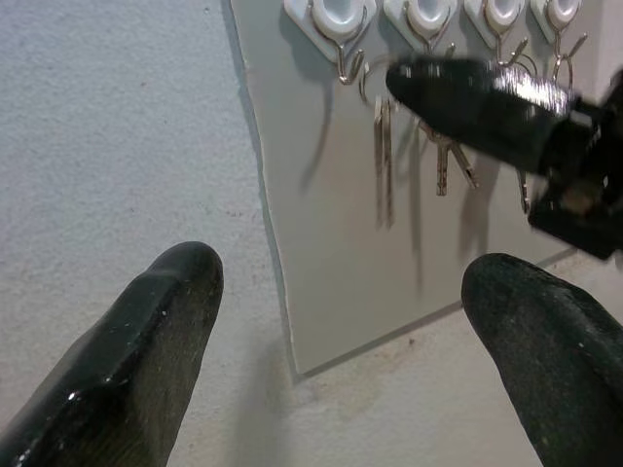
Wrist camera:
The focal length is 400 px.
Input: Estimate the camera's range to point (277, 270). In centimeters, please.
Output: 22.7 centimeters
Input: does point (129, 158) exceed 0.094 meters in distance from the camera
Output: yes
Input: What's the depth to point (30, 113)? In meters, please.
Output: 0.159 meters
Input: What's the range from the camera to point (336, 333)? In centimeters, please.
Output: 25.8 centimeters
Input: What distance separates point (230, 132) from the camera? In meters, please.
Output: 0.197 meters
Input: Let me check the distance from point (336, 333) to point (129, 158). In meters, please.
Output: 0.160 meters
